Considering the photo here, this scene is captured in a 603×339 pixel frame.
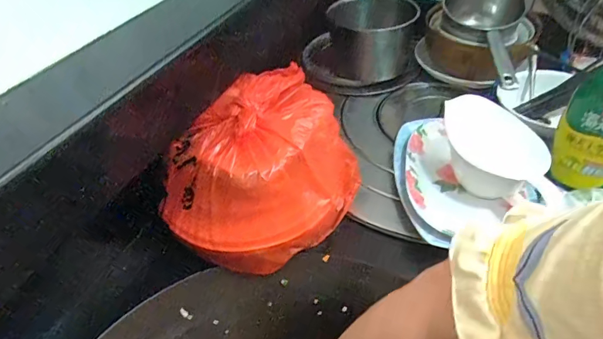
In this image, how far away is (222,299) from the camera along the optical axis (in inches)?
21.29

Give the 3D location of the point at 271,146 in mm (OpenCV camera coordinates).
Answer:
(-35, -27, 481)

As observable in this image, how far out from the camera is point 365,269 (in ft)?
1.80

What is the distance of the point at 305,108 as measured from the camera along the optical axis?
529mm

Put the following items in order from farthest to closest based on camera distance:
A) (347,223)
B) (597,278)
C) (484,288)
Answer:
(347,223), (484,288), (597,278)

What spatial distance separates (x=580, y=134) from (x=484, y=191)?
0.435ft

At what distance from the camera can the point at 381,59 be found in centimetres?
84.3

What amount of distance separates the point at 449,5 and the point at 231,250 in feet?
2.24

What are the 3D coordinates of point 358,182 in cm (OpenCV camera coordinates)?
(8.4, 1.9, 59.5)

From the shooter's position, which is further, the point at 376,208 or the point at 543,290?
the point at 376,208

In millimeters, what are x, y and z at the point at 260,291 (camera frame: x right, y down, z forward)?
(-56, 164, 548)

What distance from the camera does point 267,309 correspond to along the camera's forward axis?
1.797 feet

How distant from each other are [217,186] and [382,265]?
0.836 ft

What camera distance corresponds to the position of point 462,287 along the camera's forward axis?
0.914 ft

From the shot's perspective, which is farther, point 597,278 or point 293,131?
point 293,131

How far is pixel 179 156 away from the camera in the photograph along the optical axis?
0.50 metres

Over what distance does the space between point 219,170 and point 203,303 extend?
19.0 cm

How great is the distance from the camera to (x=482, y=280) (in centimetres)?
27.4

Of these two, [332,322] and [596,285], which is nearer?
[596,285]

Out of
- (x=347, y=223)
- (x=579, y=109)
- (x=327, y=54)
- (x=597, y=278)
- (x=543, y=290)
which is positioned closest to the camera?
(x=597, y=278)

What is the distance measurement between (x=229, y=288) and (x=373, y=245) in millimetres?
208

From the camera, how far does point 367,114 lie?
2.525 feet

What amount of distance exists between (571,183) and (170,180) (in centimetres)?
53.1
